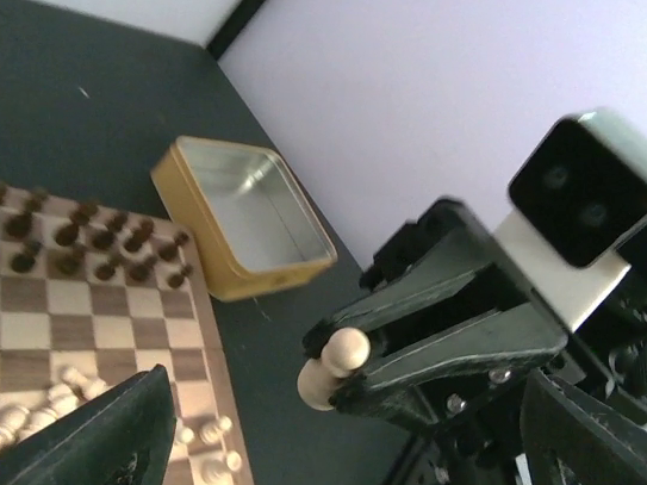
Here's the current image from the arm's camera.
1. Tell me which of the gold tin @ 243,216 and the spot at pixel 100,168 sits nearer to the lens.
the spot at pixel 100,168
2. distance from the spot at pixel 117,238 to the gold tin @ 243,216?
about 21.3 cm
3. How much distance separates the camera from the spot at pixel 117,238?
about 42.6 cm
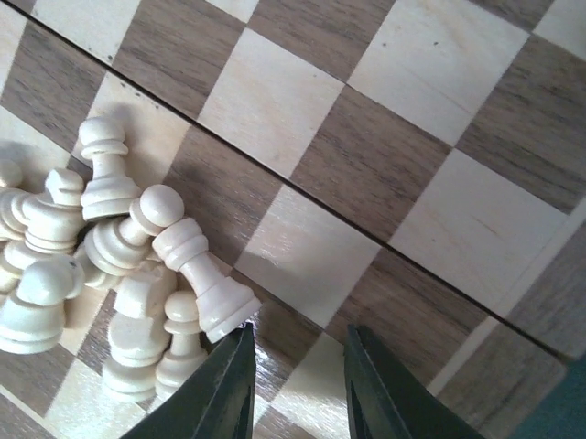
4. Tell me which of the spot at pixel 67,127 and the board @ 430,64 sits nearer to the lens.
the board @ 430,64
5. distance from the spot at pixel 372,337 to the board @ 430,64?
about 6.6 cm
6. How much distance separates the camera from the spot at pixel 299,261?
about 9.7 cm
